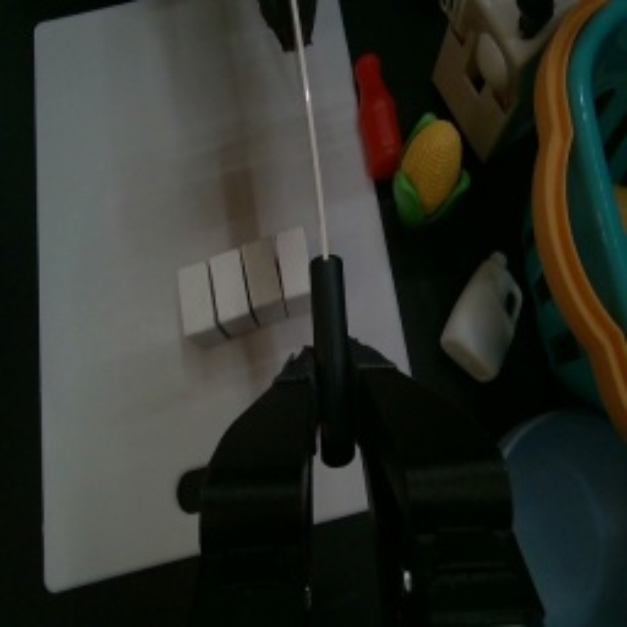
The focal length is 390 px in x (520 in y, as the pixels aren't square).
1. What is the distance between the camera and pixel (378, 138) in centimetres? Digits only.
30.4
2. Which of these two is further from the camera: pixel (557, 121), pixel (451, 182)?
pixel (451, 182)
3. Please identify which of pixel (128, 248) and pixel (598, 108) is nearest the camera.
pixel (598, 108)
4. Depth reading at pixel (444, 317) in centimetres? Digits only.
29.7
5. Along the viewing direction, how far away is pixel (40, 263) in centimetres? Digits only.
32.3
